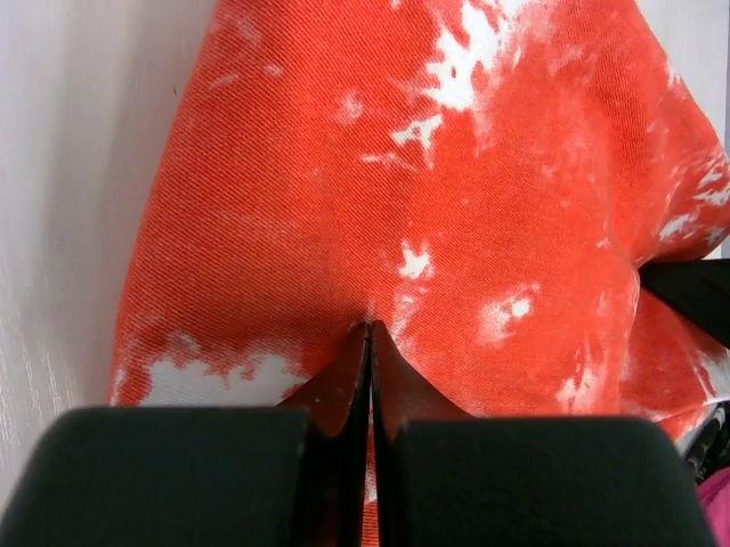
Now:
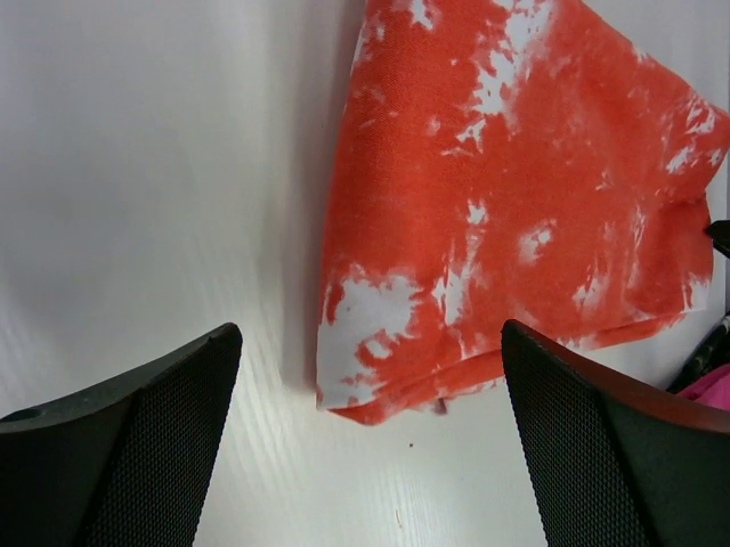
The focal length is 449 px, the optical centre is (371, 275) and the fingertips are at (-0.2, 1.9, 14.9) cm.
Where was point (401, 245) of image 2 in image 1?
[277, 303]
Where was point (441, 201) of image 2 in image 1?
[357, 236]
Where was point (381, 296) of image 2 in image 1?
[229, 392]
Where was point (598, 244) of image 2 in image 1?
[589, 321]
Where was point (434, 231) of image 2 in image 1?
[339, 284]
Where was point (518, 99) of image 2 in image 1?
[497, 95]
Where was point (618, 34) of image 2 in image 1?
[653, 37]
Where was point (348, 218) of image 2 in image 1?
[172, 248]
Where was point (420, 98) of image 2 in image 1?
[327, 52]
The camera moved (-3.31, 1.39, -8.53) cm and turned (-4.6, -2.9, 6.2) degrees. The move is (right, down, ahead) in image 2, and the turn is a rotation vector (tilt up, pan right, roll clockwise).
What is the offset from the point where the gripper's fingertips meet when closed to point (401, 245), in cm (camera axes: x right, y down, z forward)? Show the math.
Match in image 1: (277, 303)
Lens distortion: small
Corrected for the turn = (277, 303) rotated by (4.6, 2.9, -6.2) degrees = (302, 276)
Shift in x = 302 - 401 = -99 px
Pixels from centre = 302 - 371 = -69 px
Depth = (focal length · move right - pixels from centre · move ahead) / shift = (449 · (-3.31) - (-69) · (-8.53)) / (-99) = (-1486.19 - 588.57) / (-99) = -2074.76 / (-99) = 21.0 cm
Right of the camera = (x - centre x) · depth / focal length = (401 - 371) · 21.0 / 449 = 1.4 cm
Down from the camera = (y - centre y) · depth / focal length = (245 - 275) · 21.0 / 449 = -1.4 cm
From the fingertips = (right, down, depth) - fingertips = (1.4, -1.4, 21.0) - (-0.2, 1.9, 14.9) = (1.6, -3.3, 6.1) cm
Would closing now pinch that exact spot? no
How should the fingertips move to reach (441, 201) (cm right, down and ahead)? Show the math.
Match in image 1: (357, 236)
Lens distortion: small
Corrected for the turn = (357, 236) rotated by (4.6, 2.9, -6.2) degrees = (374, 200)
Shift in x = 374 - 441 = -67 px
Pixels from centre = 374 - 371 = 3 px
Depth = (focal length · move right - pixels from centre · move ahead) / shift = (449 · (-3.31) - 3 · (-8.53)) / (-67) = (-1486.19 - (-25.59)) / (-67) = -1460.6 / (-67) = 21.8 cm
Right of the camera = (x - centre x) · depth / focal length = (441 - 371) · 21.8 / 449 = 3.4 cm
Down from the camera = (y - centre y) · depth / focal length = (201 - 275) · 21.8 / 449 = -3.6 cm
From the fingertips = (right, down, depth) - fingertips = (3.4, -3.6, 21.8) - (-0.2, 1.9, 14.9) = (3.6, -5.5, 6.9) cm
Would closing now pinch that exact spot? no
